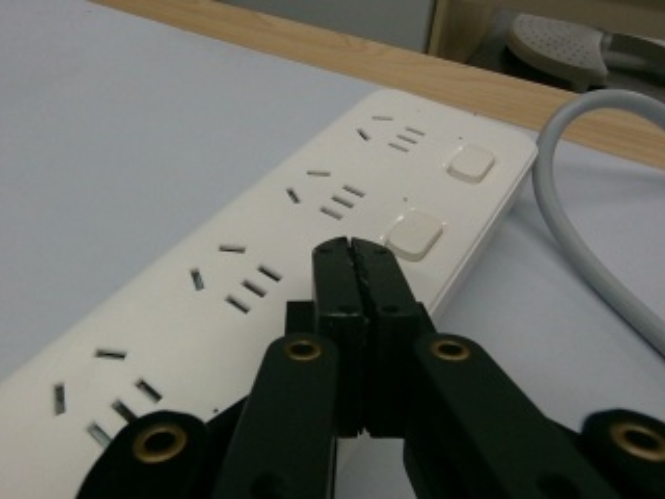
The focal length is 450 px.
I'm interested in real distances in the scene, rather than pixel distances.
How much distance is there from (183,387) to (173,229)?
0.09m

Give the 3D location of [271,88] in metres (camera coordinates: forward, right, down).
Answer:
(0.246, -0.034, -0.088)

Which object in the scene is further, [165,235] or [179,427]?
[165,235]

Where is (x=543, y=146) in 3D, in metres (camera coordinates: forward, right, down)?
(0.167, 0.076, -0.037)

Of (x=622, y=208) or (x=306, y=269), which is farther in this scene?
(x=622, y=208)

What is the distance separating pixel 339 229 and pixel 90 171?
129 mm

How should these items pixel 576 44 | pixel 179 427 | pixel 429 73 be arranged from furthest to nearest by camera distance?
1. pixel 576 44
2. pixel 429 73
3. pixel 179 427

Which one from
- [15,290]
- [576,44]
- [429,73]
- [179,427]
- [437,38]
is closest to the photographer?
[179,427]

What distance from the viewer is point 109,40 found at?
0.934 feet

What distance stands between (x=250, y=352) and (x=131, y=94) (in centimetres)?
19.6

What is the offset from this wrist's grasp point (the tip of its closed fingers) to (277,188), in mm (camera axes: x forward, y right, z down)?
(31, -21, -26)

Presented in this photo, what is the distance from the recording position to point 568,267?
0.539 feet

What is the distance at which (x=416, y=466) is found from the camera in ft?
0.22

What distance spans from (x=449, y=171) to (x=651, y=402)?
0.289 ft

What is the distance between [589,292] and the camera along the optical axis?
157 millimetres

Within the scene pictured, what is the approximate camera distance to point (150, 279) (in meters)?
0.12

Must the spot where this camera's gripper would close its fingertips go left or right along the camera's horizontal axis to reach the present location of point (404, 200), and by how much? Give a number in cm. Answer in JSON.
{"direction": "right", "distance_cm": 1.9}

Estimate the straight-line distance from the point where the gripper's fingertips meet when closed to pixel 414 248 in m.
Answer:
0.03

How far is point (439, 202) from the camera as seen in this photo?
14.1 cm

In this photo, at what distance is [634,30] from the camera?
3.482ft

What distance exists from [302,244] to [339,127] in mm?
61

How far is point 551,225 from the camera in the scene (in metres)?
0.17

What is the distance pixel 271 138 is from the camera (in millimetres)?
213

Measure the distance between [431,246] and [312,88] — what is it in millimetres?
151

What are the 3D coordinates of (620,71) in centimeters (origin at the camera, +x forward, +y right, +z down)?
(161.2, 99.8, -61.9)

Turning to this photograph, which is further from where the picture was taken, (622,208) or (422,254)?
(622,208)

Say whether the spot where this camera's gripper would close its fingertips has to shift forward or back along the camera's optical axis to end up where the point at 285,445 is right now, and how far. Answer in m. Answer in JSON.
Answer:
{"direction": "back", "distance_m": 0.062}
